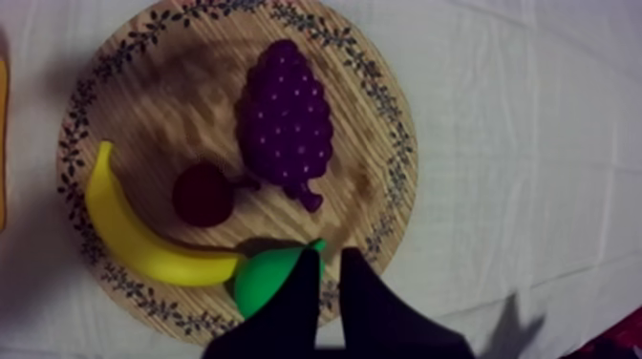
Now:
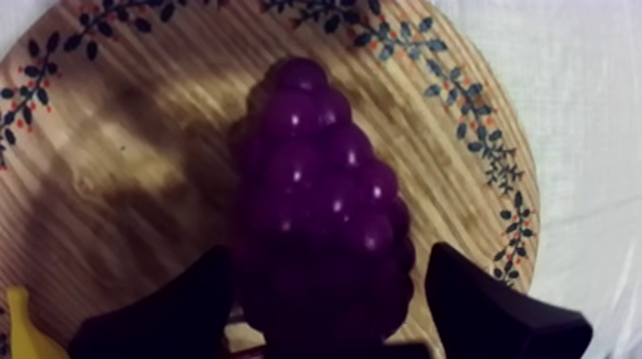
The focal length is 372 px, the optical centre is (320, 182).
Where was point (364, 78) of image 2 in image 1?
[314, 53]
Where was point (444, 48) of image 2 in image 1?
[355, 42]
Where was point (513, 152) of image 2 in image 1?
[394, 99]
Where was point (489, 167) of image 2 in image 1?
[380, 105]
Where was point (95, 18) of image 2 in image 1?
[190, 8]
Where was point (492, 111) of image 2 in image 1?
[380, 75]
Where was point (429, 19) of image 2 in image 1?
[348, 28]
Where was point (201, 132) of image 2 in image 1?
[234, 70]
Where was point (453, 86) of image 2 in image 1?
[359, 61]
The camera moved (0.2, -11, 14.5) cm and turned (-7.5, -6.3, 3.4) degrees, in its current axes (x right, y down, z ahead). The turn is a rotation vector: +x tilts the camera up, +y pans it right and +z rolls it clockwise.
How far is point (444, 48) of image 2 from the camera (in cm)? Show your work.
In image 1: (355, 42)
Lens distortion: too large to triangulate
Depth ~ 14.9 cm
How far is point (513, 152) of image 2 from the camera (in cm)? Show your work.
In image 1: (394, 99)
Lens distortion: too large to triangulate
Depth ~ 16.9 cm
